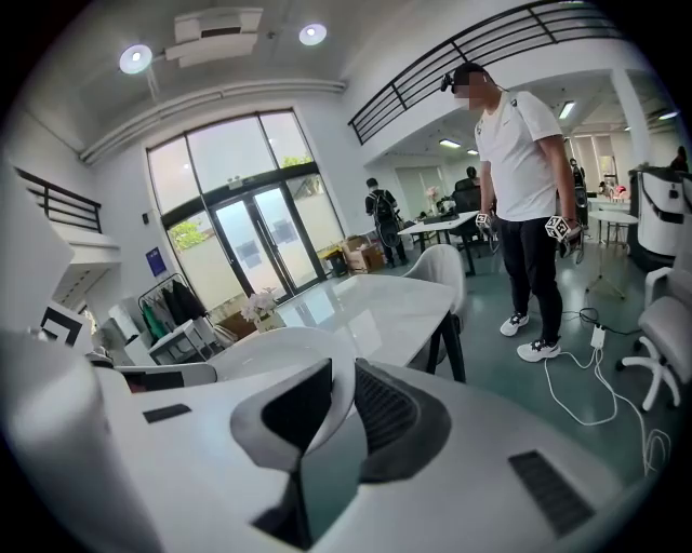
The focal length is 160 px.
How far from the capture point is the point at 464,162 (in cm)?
447.0

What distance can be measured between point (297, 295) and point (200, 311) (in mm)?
1853

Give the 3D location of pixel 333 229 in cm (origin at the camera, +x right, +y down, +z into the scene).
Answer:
(-28.7, -119.8, 372.7)

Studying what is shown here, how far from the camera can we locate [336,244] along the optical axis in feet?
12.434

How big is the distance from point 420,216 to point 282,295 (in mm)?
4814

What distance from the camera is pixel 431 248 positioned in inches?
30.31

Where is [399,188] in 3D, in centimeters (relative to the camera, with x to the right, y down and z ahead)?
(161.1, -276.4, 438.8)

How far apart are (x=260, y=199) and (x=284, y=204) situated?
526 millimetres

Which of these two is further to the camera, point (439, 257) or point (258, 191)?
point (258, 191)

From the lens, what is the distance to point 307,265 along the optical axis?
3507 millimetres

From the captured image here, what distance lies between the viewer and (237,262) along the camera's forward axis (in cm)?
279.0

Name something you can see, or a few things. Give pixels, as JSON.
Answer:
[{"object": "dish", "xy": [269, 351]}]

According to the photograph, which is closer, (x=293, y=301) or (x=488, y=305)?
(x=488, y=305)

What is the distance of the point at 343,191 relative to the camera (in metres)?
3.511

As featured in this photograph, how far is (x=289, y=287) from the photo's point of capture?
3.333 m

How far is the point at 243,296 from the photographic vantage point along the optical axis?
113.79 inches

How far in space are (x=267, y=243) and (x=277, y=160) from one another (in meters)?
1.875

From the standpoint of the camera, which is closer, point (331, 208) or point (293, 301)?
point (293, 301)
